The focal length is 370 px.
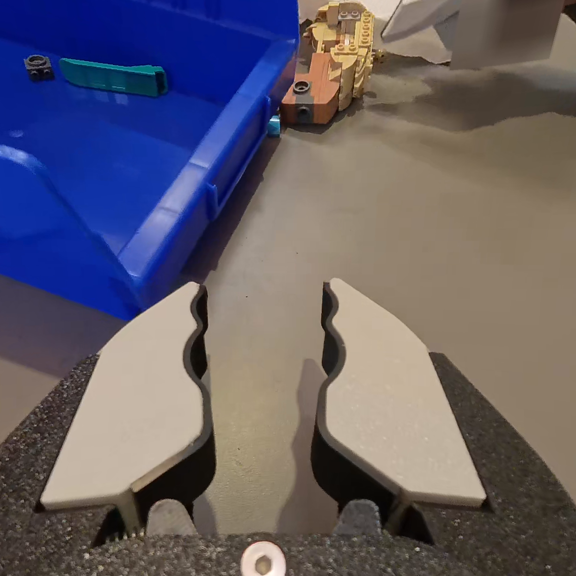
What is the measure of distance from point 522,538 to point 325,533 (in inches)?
4.08

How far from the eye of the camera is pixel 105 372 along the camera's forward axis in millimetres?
83

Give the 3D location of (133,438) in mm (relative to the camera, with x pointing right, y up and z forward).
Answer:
(-30, -29, 68)

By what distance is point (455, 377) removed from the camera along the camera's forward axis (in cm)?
8.6

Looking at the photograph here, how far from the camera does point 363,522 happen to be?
0.184ft

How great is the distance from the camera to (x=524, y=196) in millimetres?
275

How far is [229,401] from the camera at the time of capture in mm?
163

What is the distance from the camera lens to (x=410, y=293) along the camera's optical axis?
0.696 feet

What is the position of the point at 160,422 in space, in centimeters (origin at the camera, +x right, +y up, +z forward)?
(-2.6, -2.7, 7.1)

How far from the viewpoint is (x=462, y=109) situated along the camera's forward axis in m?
0.327

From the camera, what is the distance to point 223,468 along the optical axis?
0.146 m

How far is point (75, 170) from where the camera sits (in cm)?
22.3

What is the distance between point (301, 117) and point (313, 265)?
12.4 centimetres

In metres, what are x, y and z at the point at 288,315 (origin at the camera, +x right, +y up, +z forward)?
(-0.001, -0.016, 0.192)

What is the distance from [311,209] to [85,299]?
5.53 inches

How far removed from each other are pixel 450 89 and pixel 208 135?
0.837 ft
